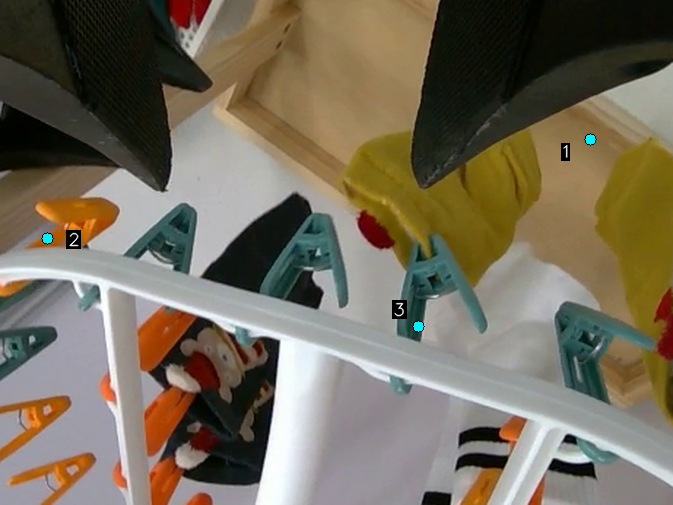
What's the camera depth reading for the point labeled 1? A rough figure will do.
55 cm
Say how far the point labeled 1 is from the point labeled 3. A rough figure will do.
41 cm
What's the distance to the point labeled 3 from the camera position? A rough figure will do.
21 cm
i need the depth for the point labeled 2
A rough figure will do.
24 cm
